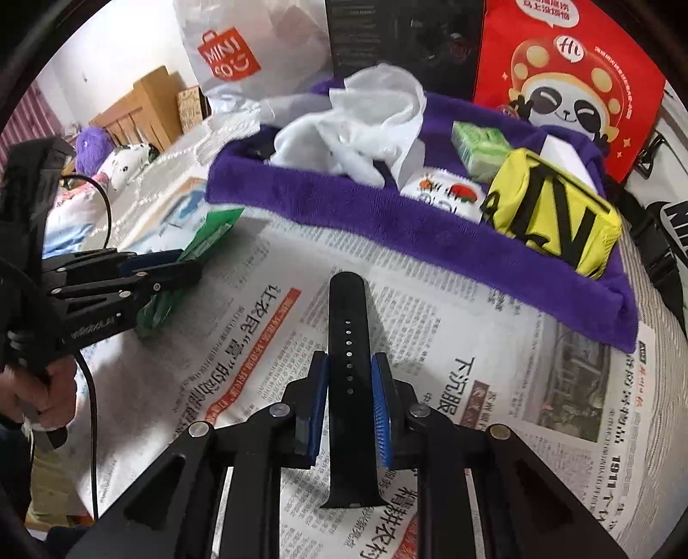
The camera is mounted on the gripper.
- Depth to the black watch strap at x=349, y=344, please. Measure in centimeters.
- around 13.1cm
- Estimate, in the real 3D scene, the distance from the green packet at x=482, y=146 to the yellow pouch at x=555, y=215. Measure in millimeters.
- around 88mm
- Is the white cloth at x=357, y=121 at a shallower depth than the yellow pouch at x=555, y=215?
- no
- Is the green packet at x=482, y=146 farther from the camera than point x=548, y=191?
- yes
